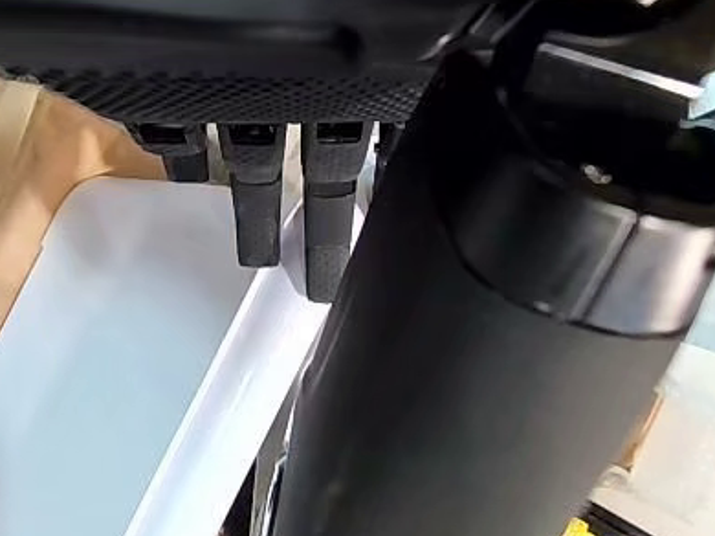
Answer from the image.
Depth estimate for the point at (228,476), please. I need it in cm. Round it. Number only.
21
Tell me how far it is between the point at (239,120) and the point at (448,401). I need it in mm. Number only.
54
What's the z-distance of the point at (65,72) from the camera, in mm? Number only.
63
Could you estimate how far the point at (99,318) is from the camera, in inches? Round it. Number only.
12
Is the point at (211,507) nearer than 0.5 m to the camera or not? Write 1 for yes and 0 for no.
1
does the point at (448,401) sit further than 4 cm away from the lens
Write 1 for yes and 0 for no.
1
